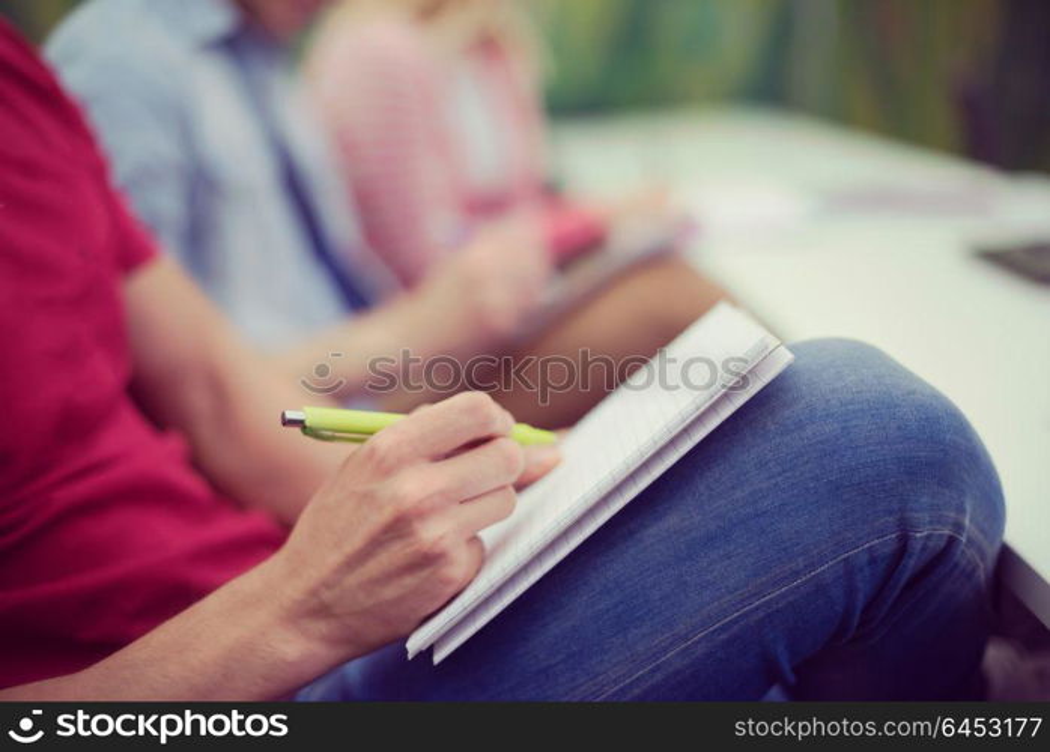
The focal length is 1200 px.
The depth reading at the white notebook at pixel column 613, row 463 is 53.1 centimeters.
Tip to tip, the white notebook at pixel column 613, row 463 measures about 21.4 centimeters.
